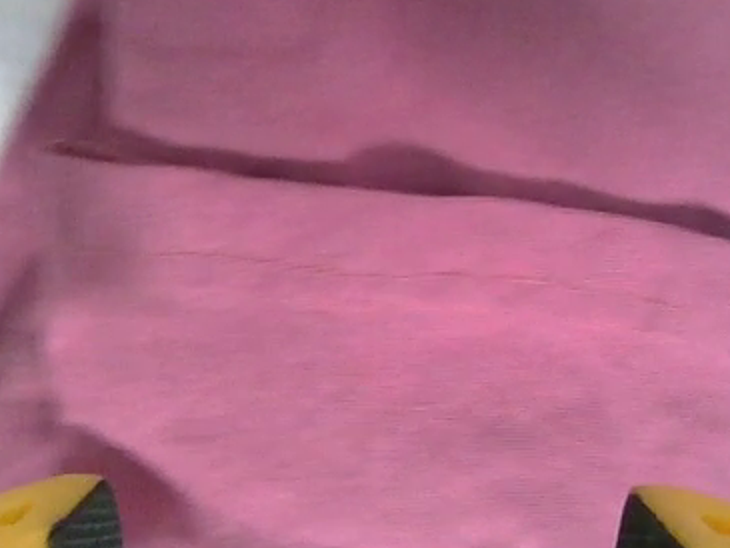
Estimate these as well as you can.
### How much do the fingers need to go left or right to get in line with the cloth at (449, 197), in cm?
About 1.5 cm to the right, I think.

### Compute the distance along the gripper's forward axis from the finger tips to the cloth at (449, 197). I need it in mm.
Roughly 65 mm ahead of the tips.

